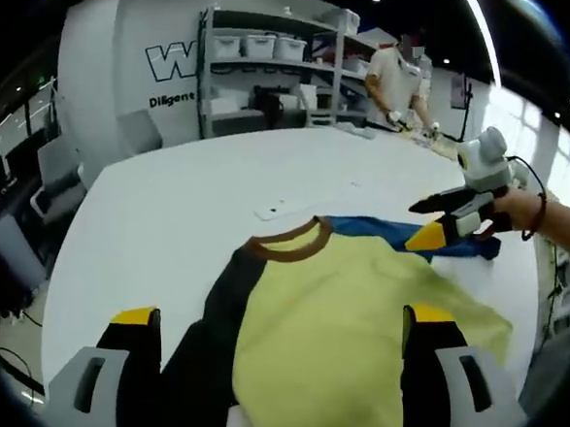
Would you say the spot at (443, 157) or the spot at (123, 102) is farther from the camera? The spot at (123, 102)
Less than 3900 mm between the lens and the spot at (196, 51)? Yes
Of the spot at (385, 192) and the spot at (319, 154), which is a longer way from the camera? The spot at (319, 154)
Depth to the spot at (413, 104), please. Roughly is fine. 1191 mm
